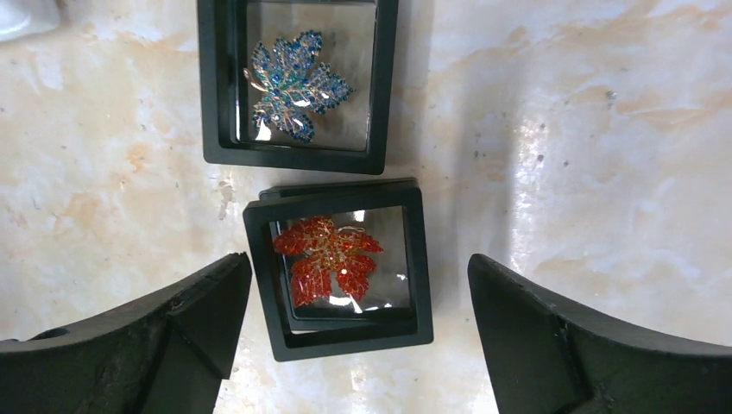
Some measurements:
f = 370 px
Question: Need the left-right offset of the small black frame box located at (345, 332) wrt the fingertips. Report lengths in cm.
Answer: 0.5 centimeters left

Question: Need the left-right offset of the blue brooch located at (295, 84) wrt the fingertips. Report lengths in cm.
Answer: 2.3 centimeters left

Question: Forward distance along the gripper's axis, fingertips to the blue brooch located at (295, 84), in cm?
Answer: 4.8 centimeters

